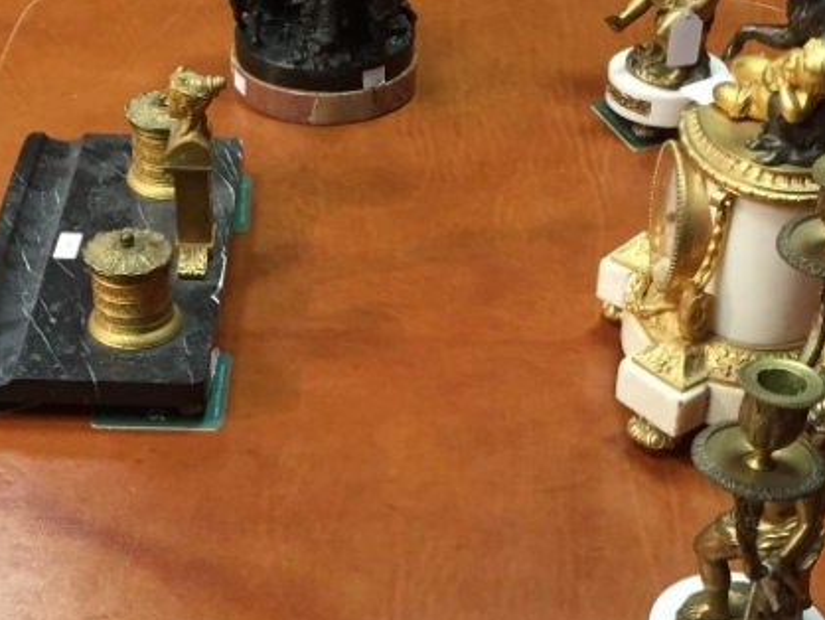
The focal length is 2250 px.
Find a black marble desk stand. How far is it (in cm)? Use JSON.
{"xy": [56, 289], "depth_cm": 192.7}
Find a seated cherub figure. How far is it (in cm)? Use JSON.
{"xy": [782, 83], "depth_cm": 171.0}
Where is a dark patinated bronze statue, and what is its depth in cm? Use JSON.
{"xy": [802, 34], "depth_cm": 177.8}
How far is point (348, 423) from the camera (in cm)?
185.7
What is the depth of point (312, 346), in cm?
193.4
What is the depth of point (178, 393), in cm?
184.3
